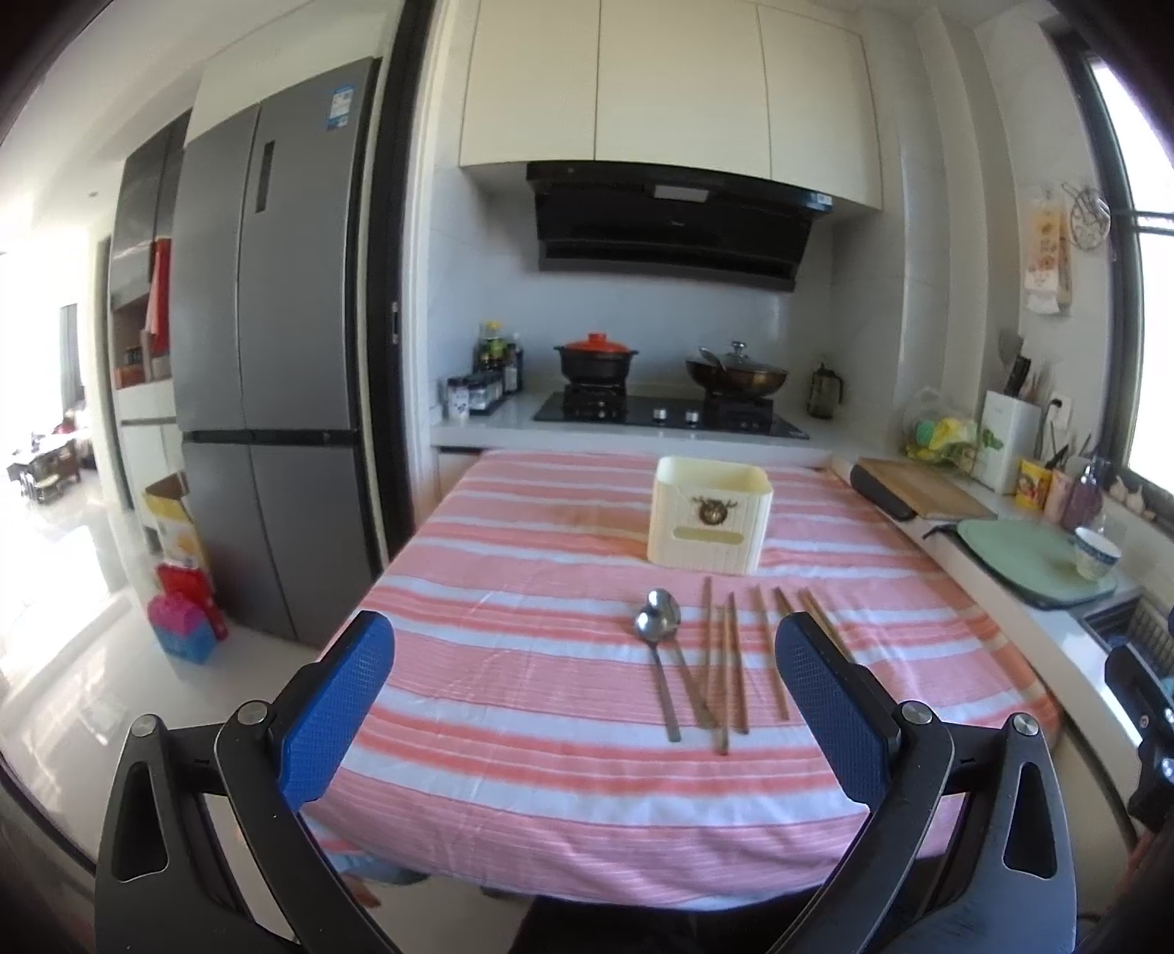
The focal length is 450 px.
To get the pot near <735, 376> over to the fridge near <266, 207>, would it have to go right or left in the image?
Left.
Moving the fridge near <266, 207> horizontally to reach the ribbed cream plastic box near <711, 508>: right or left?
Right.
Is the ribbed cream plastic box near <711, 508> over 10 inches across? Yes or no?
No.
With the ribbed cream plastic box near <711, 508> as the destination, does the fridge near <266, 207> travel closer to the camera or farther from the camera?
Closer.
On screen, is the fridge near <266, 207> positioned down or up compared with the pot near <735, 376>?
Up.
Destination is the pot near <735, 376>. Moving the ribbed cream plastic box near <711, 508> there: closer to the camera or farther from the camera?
Farther.
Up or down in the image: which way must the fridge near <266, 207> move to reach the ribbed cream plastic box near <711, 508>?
Down.
